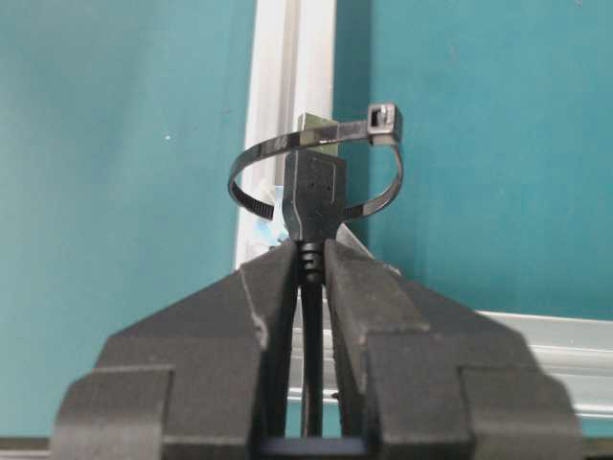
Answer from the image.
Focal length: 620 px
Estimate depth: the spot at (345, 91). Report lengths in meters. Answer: 0.262 m from the camera.
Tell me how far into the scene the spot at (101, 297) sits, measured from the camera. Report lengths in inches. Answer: Approximately 8.6 in.
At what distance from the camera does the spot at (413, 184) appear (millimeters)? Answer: Maybe 252 mm.
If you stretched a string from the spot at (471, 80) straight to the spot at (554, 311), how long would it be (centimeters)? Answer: They're about 10.6 cm apart.
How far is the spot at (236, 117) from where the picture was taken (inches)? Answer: The camera is 9.9 in from the spot at (236, 117).
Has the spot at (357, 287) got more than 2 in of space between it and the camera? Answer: Yes.
